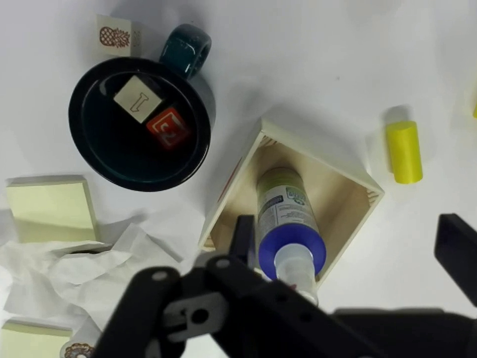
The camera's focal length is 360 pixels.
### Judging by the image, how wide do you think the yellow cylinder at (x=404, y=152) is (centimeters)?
3.0 cm

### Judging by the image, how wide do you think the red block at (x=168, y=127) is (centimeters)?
2.9 cm

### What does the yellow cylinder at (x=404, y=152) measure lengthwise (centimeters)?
6.5 cm

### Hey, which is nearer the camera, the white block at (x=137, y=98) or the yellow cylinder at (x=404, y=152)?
the white block

